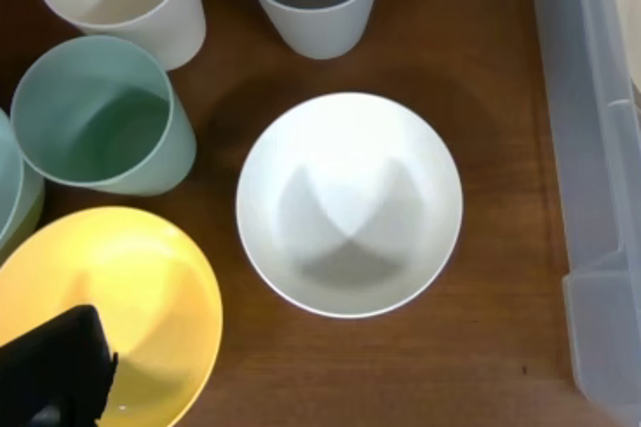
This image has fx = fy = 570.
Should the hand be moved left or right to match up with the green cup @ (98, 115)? left
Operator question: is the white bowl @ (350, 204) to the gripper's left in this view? yes
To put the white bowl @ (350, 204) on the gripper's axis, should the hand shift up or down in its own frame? down
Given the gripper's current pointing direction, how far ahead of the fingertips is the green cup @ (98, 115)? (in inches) about 9 in
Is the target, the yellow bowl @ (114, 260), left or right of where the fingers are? left
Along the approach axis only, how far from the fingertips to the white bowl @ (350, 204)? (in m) about 0.22 m
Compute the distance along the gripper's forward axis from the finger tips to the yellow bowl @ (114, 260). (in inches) about 7 in
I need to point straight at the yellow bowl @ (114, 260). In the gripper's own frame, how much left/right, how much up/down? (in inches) 6 in to the left, 5 in down
